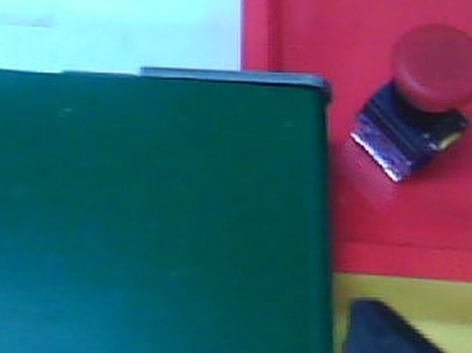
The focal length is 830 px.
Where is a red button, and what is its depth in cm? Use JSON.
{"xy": [439, 65], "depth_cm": 33.5}
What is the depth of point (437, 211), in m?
0.391
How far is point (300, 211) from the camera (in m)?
0.321
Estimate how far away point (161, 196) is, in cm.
32.5
